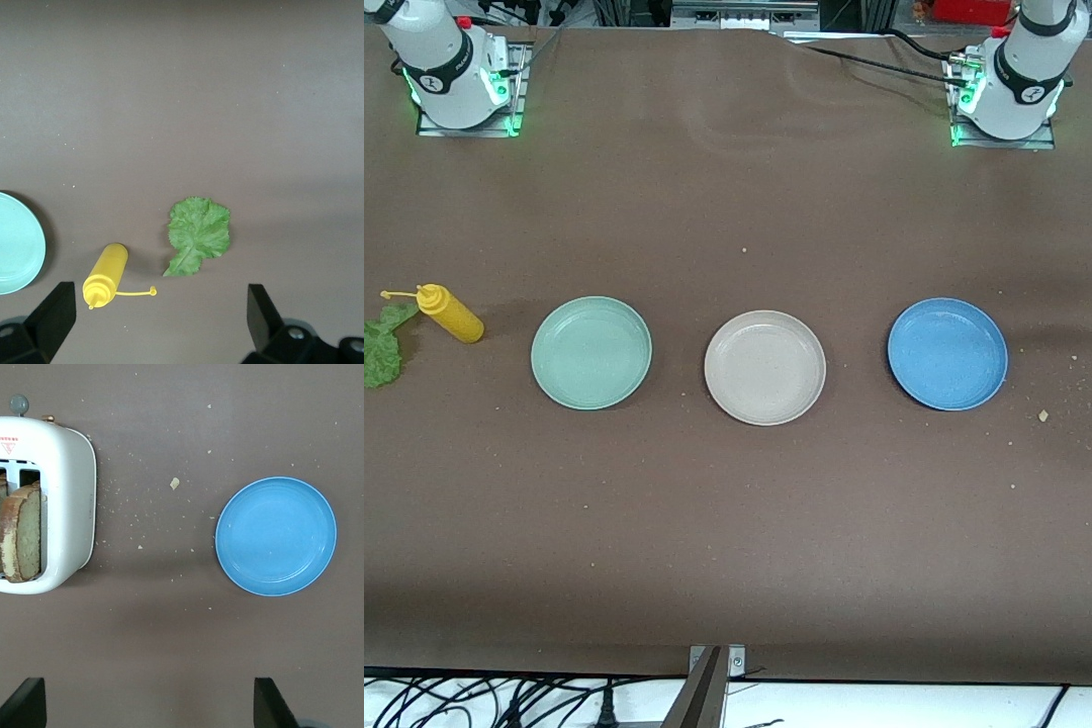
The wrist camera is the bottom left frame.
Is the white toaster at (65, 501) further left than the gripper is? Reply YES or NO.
YES
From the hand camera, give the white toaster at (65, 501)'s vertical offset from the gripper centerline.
up by 98 mm
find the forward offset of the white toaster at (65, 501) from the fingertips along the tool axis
275 mm
